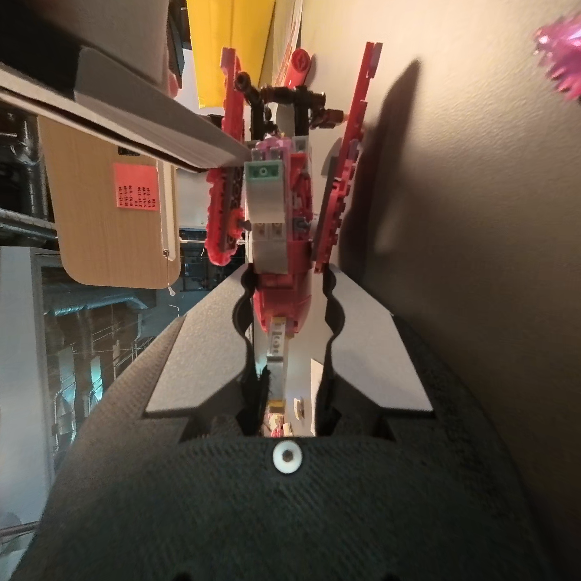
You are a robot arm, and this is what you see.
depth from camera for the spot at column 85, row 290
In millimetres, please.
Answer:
It's 3970mm away.
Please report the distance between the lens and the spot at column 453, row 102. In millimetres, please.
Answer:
It's 76mm away.
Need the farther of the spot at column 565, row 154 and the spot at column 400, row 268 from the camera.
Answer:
My answer is the spot at column 400, row 268.
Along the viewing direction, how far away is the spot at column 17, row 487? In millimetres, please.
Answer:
Somewhere near 2340mm.
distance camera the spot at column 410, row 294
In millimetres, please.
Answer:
Looks like 93mm.
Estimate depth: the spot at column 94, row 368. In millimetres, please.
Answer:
That's 3988mm.
